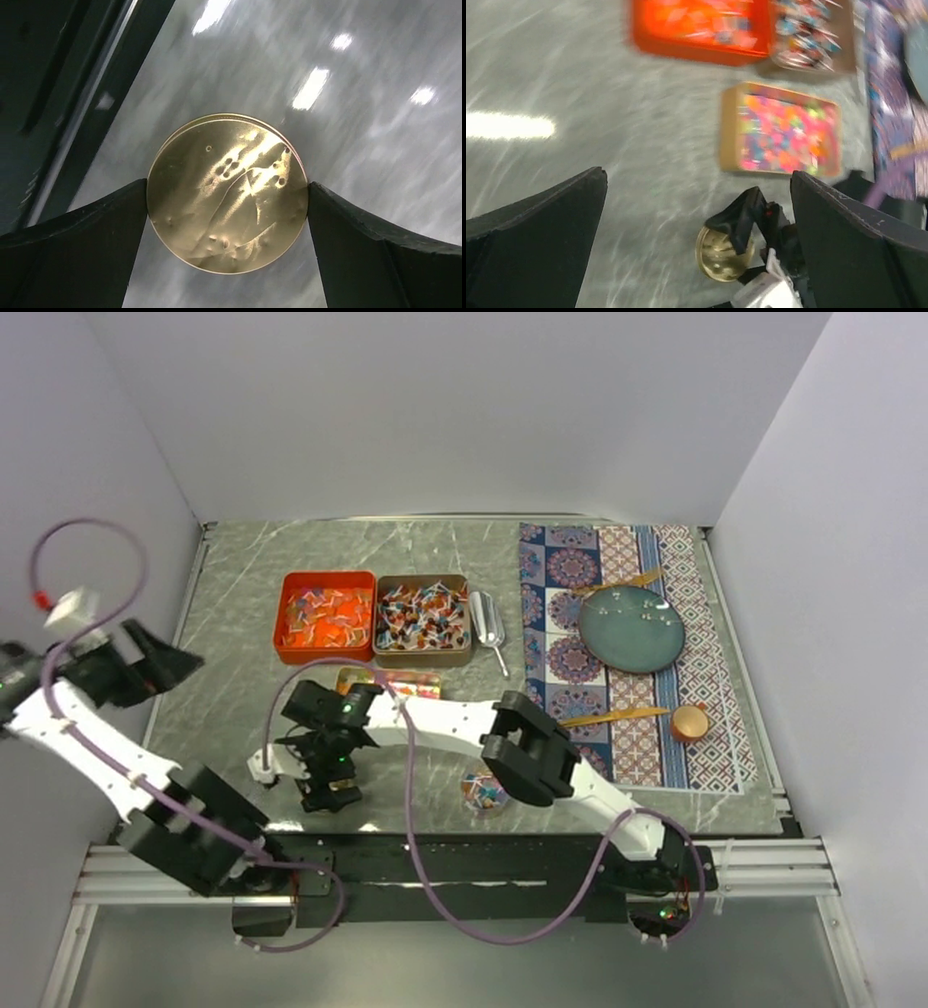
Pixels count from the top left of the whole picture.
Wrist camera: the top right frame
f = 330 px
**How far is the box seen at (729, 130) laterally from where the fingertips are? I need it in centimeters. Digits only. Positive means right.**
2.7

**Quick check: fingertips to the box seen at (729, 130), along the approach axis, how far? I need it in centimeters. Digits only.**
20.1

